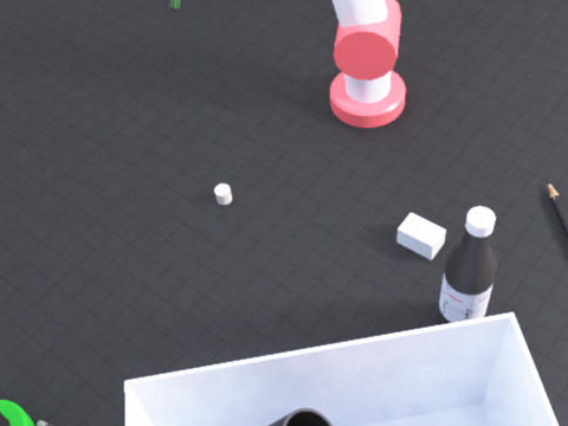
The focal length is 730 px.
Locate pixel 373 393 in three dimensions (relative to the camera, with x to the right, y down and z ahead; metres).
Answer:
(0.103, 0.208, 0.836)

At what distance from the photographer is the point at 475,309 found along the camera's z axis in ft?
2.97

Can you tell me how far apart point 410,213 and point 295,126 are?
285mm

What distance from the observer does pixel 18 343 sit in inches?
40.30

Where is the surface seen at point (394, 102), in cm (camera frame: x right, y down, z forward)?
(18.4, -18.4, 120.6)

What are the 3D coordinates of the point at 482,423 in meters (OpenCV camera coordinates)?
(0.245, 0.259, 0.894)

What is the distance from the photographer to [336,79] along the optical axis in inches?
49.29

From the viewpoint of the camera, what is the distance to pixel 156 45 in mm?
1406

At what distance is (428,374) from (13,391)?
0.55 m

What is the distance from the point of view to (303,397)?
2.673 feet

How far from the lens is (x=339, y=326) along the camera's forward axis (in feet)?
3.27

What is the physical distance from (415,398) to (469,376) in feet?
0.23

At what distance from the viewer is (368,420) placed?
0.90 meters

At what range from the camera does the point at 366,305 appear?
1.01m

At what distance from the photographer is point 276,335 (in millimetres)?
997

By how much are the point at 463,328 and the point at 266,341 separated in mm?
329
